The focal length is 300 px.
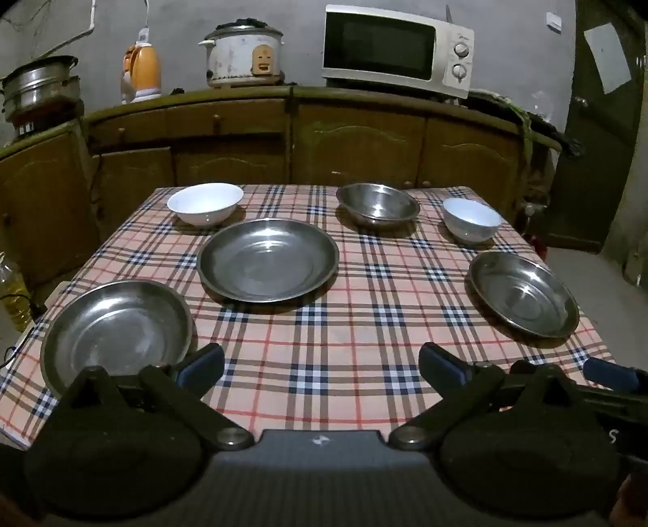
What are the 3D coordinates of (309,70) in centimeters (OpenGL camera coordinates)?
(-5.6, 87.0, -106.0)

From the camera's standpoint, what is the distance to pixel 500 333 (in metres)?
0.365

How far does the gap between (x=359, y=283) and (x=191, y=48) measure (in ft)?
4.384

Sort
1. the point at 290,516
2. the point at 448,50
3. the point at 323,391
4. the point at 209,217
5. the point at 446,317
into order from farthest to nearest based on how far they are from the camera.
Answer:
1. the point at 448,50
2. the point at 209,217
3. the point at 446,317
4. the point at 323,391
5. the point at 290,516

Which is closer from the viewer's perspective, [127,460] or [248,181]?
[127,460]

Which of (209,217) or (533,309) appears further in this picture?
(209,217)

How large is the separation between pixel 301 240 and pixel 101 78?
1557 mm

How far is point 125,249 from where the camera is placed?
464mm

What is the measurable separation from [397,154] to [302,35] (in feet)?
2.425

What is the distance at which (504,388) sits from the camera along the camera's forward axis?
82 mm

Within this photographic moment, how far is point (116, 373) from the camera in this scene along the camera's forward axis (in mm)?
278

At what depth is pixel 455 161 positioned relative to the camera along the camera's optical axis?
80.8 cm

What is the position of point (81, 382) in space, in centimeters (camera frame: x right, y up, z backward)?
(-7.8, -3.4, -7.0)

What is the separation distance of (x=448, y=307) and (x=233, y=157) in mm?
744

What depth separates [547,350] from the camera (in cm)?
33.6

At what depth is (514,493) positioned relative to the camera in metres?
0.036

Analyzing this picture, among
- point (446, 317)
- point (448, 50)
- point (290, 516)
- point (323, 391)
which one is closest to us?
point (290, 516)

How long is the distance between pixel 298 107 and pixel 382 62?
0.295 m

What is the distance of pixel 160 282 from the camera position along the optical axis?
1.353ft

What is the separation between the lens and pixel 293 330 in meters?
0.362

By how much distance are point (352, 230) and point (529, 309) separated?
0.352 m

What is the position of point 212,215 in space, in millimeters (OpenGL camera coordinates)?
(-195, 109, -501)

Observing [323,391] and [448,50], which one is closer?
[323,391]
